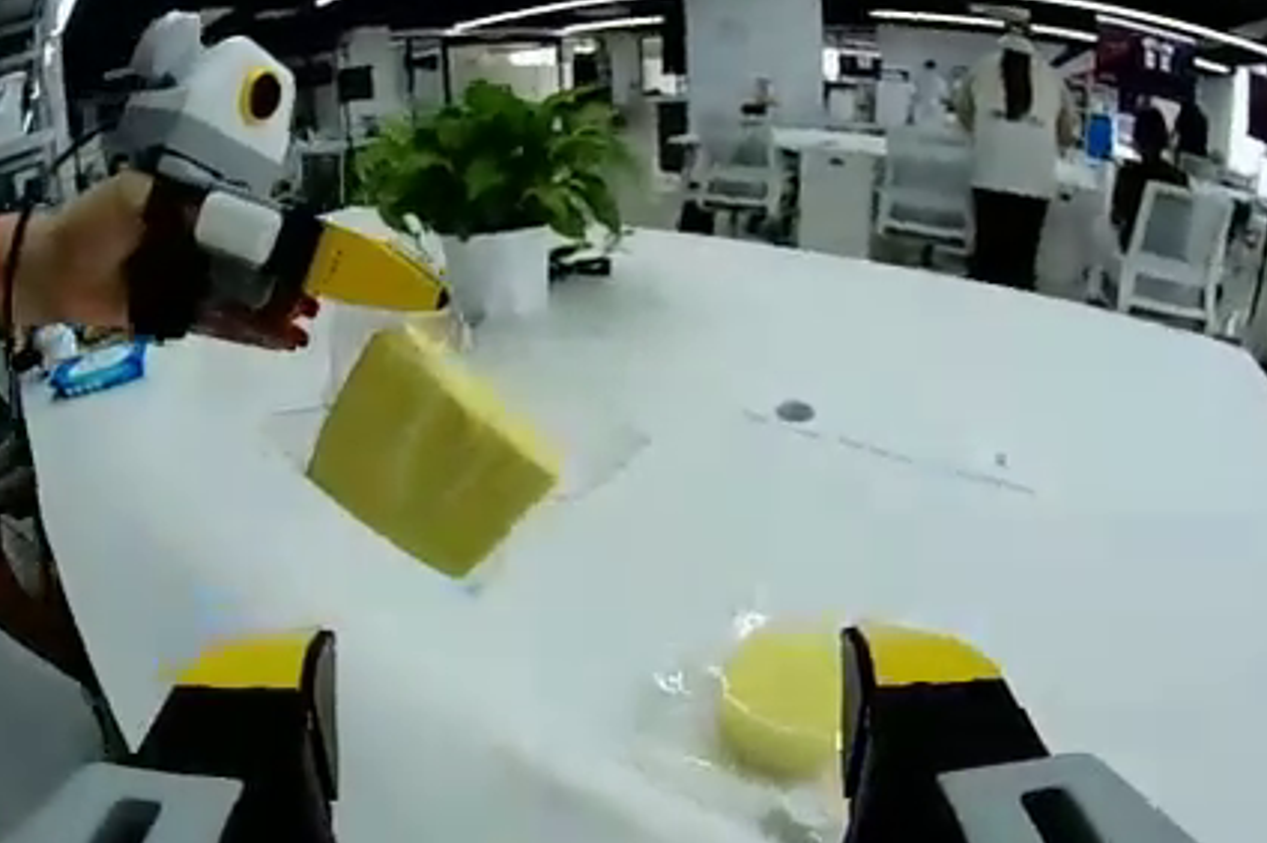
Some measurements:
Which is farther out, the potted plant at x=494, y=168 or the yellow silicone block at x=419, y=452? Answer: The potted plant
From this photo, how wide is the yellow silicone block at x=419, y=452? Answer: 0.083 m
